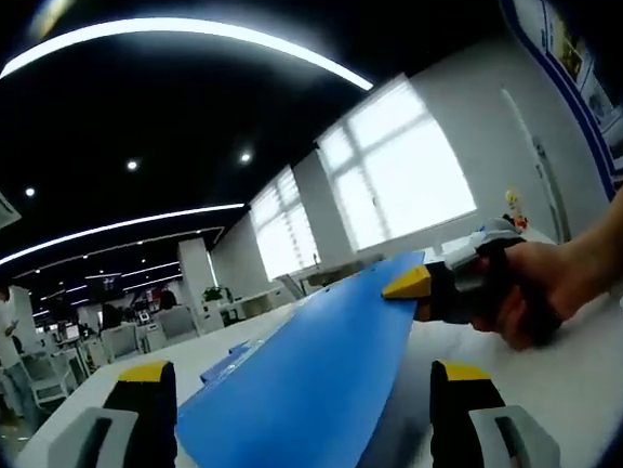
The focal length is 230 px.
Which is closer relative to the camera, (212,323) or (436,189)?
(436,189)

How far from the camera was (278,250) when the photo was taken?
4.489 meters

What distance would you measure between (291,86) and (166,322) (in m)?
3.058

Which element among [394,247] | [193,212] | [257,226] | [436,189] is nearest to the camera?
[436,189]

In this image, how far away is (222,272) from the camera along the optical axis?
247.87 inches

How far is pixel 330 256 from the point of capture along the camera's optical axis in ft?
11.243

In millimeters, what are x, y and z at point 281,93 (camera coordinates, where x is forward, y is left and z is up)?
(2406, 346, 1727)

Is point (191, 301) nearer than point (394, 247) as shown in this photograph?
No

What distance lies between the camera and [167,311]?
2.056 m

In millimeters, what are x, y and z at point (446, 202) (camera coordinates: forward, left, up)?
(2067, -1393, 363)

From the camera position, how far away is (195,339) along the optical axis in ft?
2.462

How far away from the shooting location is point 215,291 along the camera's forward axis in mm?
3592

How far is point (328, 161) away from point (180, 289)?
16.568 feet

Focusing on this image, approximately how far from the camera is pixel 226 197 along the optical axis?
4.545 m

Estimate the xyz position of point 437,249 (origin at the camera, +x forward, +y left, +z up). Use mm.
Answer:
(1152, -713, -73)

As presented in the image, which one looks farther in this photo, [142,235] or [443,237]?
[142,235]

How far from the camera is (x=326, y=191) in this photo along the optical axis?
10.770 feet

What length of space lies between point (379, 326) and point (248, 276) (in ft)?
18.651

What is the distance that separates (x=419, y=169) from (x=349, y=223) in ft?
4.002

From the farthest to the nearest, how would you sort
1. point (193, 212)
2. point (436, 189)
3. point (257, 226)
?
point (257, 226) → point (193, 212) → point (436, 189)

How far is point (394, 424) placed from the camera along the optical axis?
0.124 m

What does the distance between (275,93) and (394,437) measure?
297.5cm

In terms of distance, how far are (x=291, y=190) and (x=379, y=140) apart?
1.846 m
